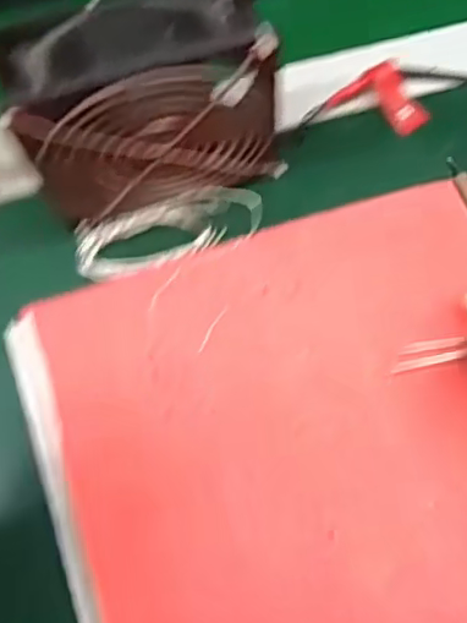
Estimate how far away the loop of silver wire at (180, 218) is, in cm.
37.7
